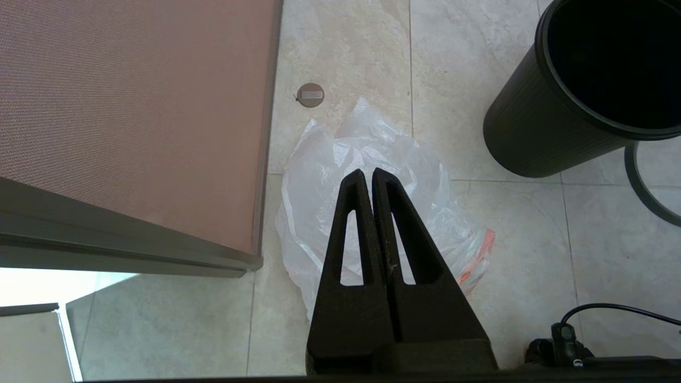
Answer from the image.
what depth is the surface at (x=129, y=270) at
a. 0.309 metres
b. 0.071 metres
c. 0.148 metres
a.
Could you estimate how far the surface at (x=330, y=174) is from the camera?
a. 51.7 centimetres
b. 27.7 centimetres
a.
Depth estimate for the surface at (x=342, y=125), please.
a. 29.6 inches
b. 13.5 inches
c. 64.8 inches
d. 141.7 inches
a.
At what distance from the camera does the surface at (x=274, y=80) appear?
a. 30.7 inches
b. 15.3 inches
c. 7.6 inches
a.
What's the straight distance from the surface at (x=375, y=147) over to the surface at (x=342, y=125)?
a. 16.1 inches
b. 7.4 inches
b.
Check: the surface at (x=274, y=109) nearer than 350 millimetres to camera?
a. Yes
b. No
b.
